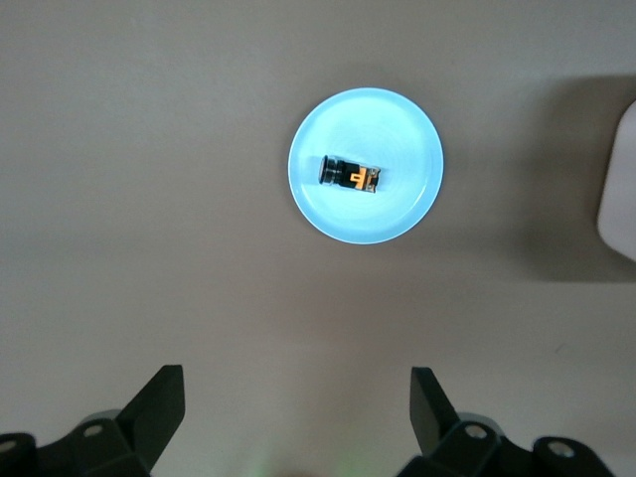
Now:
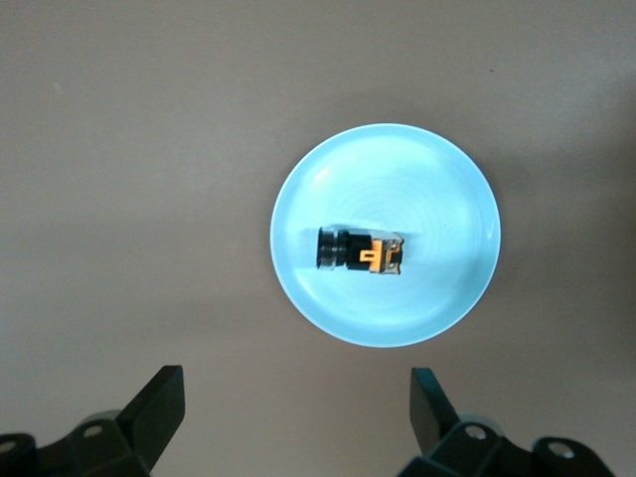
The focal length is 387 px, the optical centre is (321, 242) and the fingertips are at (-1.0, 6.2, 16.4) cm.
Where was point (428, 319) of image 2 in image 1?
[389, 228]
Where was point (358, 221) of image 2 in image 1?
[349, 155]
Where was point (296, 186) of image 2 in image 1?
[310, 124]
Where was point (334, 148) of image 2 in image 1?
[341, 101]
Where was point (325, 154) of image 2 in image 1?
[334, 104]
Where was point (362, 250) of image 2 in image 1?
[352, 173]
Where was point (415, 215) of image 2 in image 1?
[389, 155]
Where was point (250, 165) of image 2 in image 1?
[278, 105]
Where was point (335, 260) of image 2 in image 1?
[333, 179]
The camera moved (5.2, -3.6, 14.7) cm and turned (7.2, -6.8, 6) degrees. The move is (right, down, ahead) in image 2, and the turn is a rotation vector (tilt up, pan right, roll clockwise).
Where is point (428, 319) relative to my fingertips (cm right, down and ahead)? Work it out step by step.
Match in image 1: (389, 228)
Lens distortion: small
Without the rotation = (389, 228) rotated by (-7.2, 6.8, -6) degrees = (438, 267)
Disparity in y = 267 - 319 = -52 px
Pixels from centre = 267 - 242 = 25 px
Depth = (focal length * move down - pixels from centre * move ahead) / disparity = (387 * (-3.6) - 25 * 14.7) / (-52) = (-1393.2 - 367.5) / (-52) = -1760.7 / (-52) = 33.9 cm
Right of the camera ~ 9.5 cm
Down from the camera ~ 6.7 cm
Offset = (right, down, depth) - fingertips = (9.5, 6.7, 33.9) - (-1.0, 6.2, 16.4) = (10.5, 0.5, 17.5) cm
Is that point where the fingertips would close? no
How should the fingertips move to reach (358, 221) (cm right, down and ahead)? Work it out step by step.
Match in image 1: (349, 155)
Lens distortion: small
Without the rotation = (349, 155) rotated by (-7.2, 6.8, -6) degrees = (388, 199)
Disparity in x = 388 - 358 = 30 px
Pixels from centre = 388 - 321 = 67 px
Depth = (focal length * move right - pixels from centre * move ahead) / disparity = (387 * 5.2 - 67 * 14.7) / 30 = (2012.4 - 984.9) / 30 = 1027.5 / 30 = 34.2 cm
Right of the camera = (x - centre x) * depth / focal length = (358 - 321) * 34.2 / 387 = 3.3 cm
Down from the camera = (y - centre y) * depth / focal length = (221 - 242) * 34.2 / 387 = -1.9 cm
Offset = (right, down, depth) - fingertips = (3.3, -1.9, 34.2) - (-1.0, 6.2, 16.4) = (4.3, -8.1, 17.8) cm
Is that point where the fingertips would close? no
